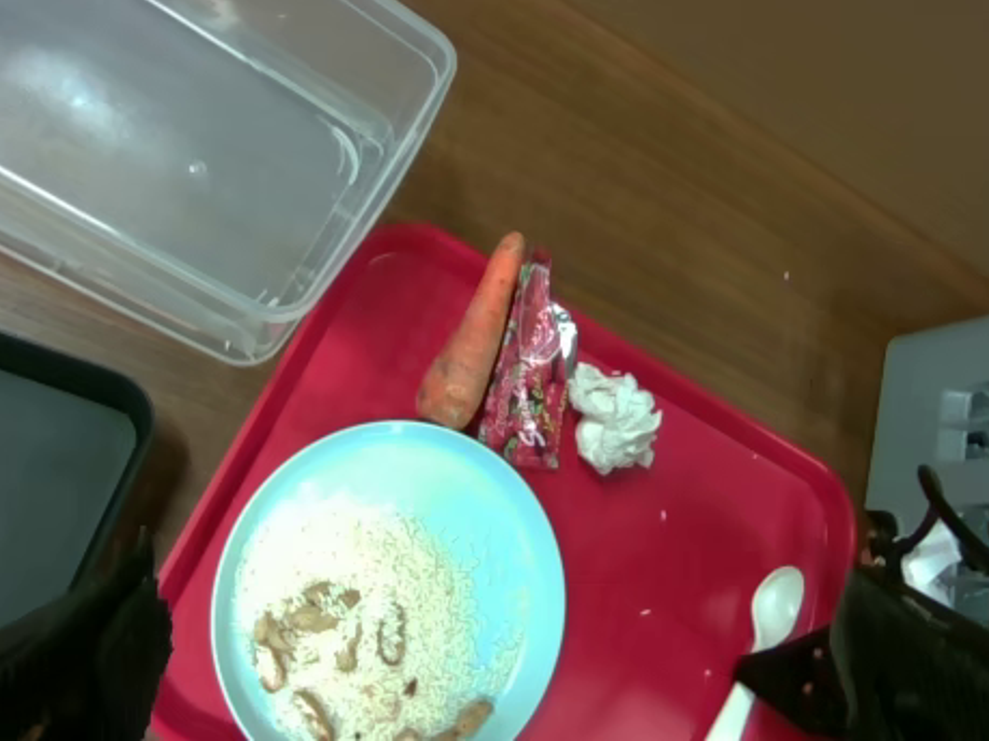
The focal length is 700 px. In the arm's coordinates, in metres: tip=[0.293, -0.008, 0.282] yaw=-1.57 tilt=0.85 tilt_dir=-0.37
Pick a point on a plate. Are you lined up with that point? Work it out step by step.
Plate: at (401, 464)
Spot straight below the gripper: (273, 589)
Offset right in the image ≈ 0.061 m
Offset up in the image ≈ 0.067 m
Image right, in the arm's axes = (cos(yaw), sin(yaw)) = (cos(-1.57), sin(-1.57)) = (0.001, -1.000)
Image up, in the arm's axes = (-sin(yaw), cos(yaw)) = (1.000, 0.001)
Move = offset right · image right + offset up · image up = 0.061 · (0.001, -1.000) + 0.067 · (1.000, 0.001) = (0.067, -0.061) m
Goal = tip + move = (0.293, -0.008) + (0.067, -0.061) = (0.360, -0.069) m
Distance to move = √(0.067² + (-0.061)²) = 0.091 m
Lined up (within 0.02 m)? 0.091 ≥ 0.02, so no
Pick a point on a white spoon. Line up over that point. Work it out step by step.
White spoon: at (774, 608)
Spot straight below the gripper: (273, 589)
Offset right in the image ≈ 0.319 m
Offset up in the image ≈ -0.008 m
Image right, in the arm's axes = (cos(yaw), sin(yaw)) = (cos(-1.57), sin(-1.57)) = (0.001, -1.000)
Image up, in the arm's axes = (-sin(yaw), cos(yaw)) = (1.000, 0.001)
Move = offset right · image right + offset up · image up = 0.319 · (0.001, -1.000) + (-0.008) · (1.000, 0.001) = (-0.008, -0.319) m
Goal = tip + move = (0.293, -0.008) + (-0.008, -0.319) = (0.285, -0.327) m
Distance to move = √((-0.008)² + (-0.319)²) = 0.319 m
Lined up before the move (within 0.02 m)? 0.319 ≥ 0.02, so no
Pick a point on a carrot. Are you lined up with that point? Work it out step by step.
Carrot: at (449, 399)
Spot straight below the gripper: (273, 589)
Offset right in the image ≈ 0.079 m
Offset up in the image ≈ 0.101 m
Image right, in the arm's axes = (cos(yaw), sin(yaw)) = (cos(-1.57), sin(-1.57)) = (0.001, -1.000)
Image up, in the arm's axes = (-sin(yaw), cos(yaw)) = (1.000, 0.001)
Move = offset right · image right + offset up · image up = 0.079 · (0.001, -1.000) + 0.101 · (1.000, 0.001) = (0.101, -0.079) m
Goal = tip + move = (0.293, -0.008) + (0.101, -0.079) = (0.394, -0.087) m
Distance to move = √(0.101² + (-0.079)²) = 0.128 m
Lined up (within 0.02 m)? 0.128 ≥ 0.02, so no
